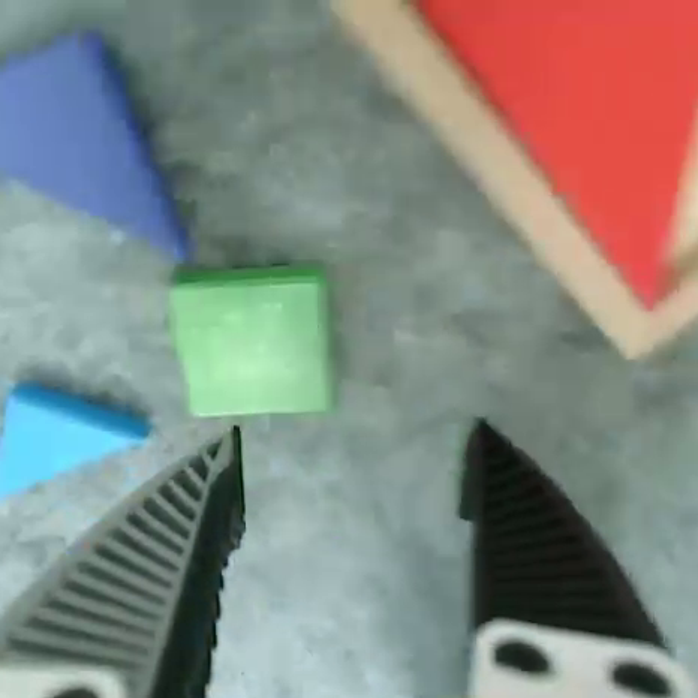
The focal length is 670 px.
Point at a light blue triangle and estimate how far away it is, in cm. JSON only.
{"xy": [56, 438], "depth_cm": 16.6}
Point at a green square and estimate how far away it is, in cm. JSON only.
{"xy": [250, 339], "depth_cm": 15.2}
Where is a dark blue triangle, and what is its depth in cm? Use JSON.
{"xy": [56, 126], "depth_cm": 13.6}
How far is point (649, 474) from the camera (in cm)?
18.7
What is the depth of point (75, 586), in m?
0.088
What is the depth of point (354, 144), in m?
0.149
